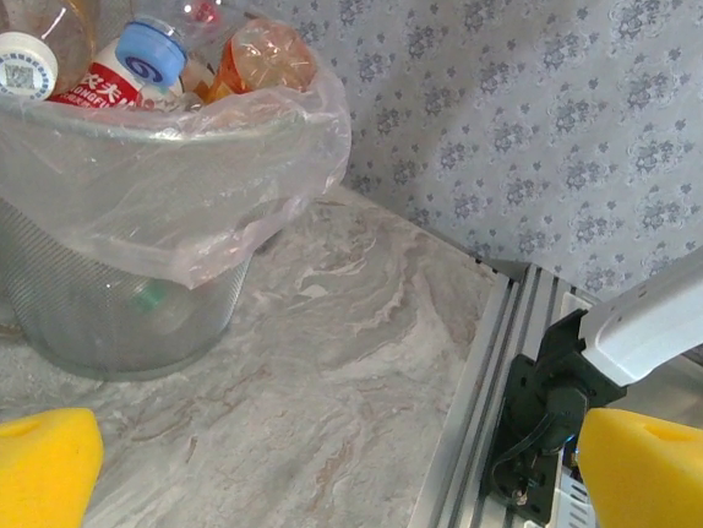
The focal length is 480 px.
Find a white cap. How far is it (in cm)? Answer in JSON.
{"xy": [22, 67], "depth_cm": 23.2}
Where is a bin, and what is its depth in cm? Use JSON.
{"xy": [103, 321], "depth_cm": 37.1}
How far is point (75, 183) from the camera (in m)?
0.25
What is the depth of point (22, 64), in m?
0.23
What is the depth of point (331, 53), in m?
0.75
